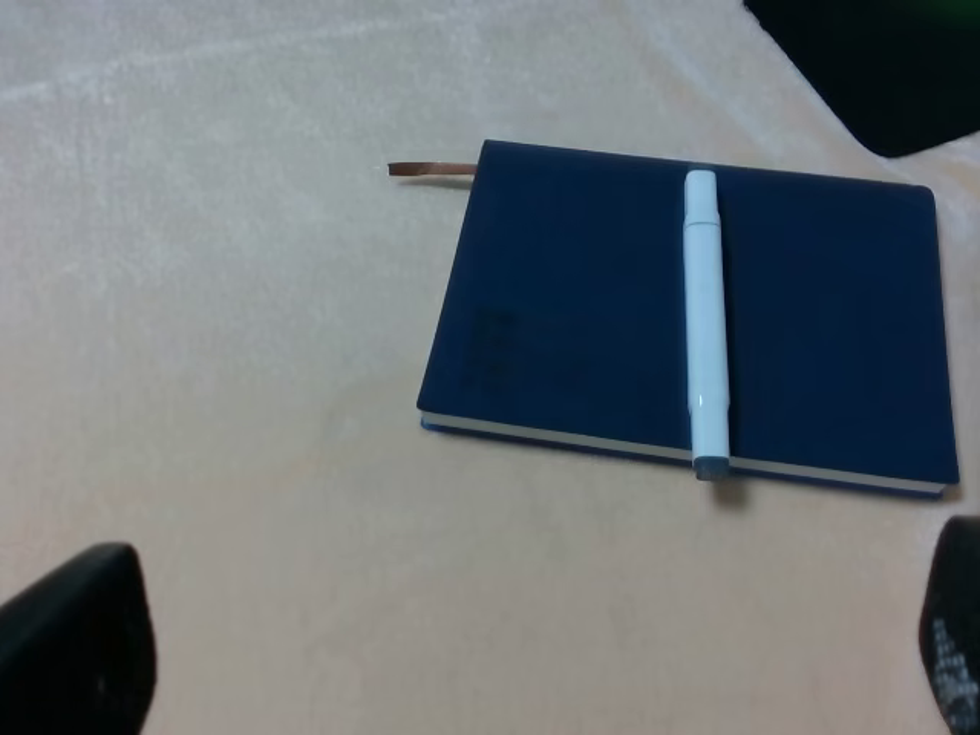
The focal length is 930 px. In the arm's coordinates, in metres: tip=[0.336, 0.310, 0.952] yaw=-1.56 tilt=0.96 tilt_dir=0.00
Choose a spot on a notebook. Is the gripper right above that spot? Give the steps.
Notebook: pixel (567, 307)
Spot straight below the gripper: below the picture
Error right in the picture ≈ 0.031 m
Error up in the picture ≈ 0.192 m
Picture right, in the arm's axes = (cos(yaw), sin(yaw)) = (cos(-1.56), sin(-1.56)) = (0.011, -1.000)
Picture up, in the arm's axes = (-sin(yaw), cos(yaw)) = (1.000, 0.011)
Move = error right × picture right + error up × picture up = 0.031 × (0.011, -1.000) + 0.192 × (1.000, 0.011) = (0.192, -0.029) m
New position = tip + move = (0.336, 0.310) + (0.192, -0.029) = (0.528, 0.281) m
Distance to move = √(0.192² + (-0.029)²) = 0.194 m
Lined up (within 0.02 m)? 0.194 ≥ 0.02, so no
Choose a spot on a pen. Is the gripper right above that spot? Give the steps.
Pen: pixel (703, 322)
Spot straight below the gripper: below the picture
Error right in the picture ≈ 0.084 m
Error up in the picture ≈ 0.174 m
Picture right, in the arm's axes = (cos(yaw), sin(yaw)) = (cos(-1.56), sin(-1.56)) = (0.011, -1.000)
Picture up, in the arm's axes = (-sin(yaw), cos(yaw)) = (1.000, 0.011)
Move = error right × picture right + error up × picture up = 0.084 × (0.011, -1.000) + 0.174 × (1.000, 0.011) = (0.175, -0.082) m
New position = tip + move = (0.336, 0.310) + (0.175, -0.082) = (0.511, 0.228) m
Distance to move = √(0.175² + (-0.082)²) = 0.193 m
Lined up (within 0.02 m)? 0.193 ≥ 0.02, so no
